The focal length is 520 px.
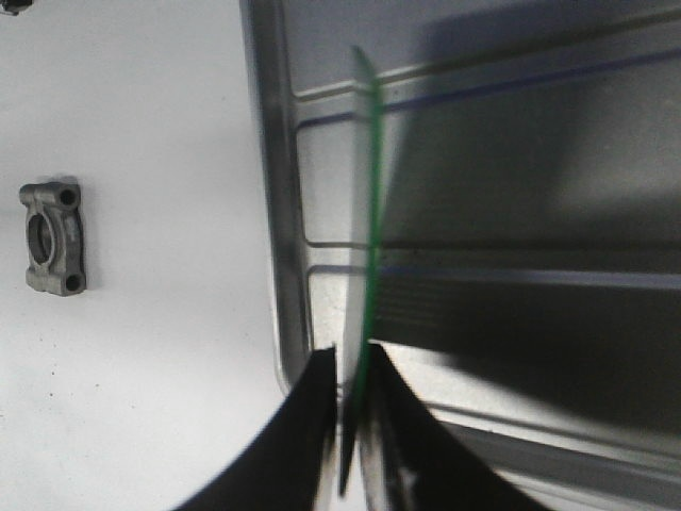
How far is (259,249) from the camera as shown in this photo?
0.593 feet

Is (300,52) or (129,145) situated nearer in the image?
(300,52)

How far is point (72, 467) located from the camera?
0.290 meters

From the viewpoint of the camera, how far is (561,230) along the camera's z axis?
11.7 cm

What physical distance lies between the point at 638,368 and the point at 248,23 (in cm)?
13.6

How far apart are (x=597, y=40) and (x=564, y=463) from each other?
94 millimetres

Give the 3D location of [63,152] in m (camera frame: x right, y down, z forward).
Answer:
(-0.131, -0.043, 0.252)

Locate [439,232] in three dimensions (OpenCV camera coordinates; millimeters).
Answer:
(26, -3, 134)

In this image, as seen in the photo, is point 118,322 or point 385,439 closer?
point 385,439

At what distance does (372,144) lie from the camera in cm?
14.3

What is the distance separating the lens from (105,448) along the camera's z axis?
0.264 m

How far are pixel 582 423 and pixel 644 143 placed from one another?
6.3 cm

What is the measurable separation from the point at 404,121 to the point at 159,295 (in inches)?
5.33

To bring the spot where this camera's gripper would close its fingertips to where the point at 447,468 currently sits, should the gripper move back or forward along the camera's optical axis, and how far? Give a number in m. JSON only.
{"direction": "back", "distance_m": 0.047}

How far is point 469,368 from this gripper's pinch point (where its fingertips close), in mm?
36

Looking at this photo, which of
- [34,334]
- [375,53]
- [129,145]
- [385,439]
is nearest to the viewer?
[385,439]

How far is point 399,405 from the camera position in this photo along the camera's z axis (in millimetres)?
87

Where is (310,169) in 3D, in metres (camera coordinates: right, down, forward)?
(-0.008, -0.022, 0.158)

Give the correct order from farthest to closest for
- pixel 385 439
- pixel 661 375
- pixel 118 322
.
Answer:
pixel 118 322 > pixel 661 375 > pixel 385 439

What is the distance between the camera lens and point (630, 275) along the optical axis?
110 mm

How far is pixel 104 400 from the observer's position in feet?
0.848

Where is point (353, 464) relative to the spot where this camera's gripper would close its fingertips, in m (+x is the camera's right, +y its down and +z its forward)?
(0.002, 0.038, 0.050)

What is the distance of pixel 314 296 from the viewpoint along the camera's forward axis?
163 mm

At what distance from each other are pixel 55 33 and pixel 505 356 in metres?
0.239

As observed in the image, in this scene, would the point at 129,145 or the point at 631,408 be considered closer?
the point at 631,408

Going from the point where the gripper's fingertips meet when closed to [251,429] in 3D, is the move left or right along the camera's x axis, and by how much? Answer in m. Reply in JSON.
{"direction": "left", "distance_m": 0.035}

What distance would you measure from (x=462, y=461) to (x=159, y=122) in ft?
0.578
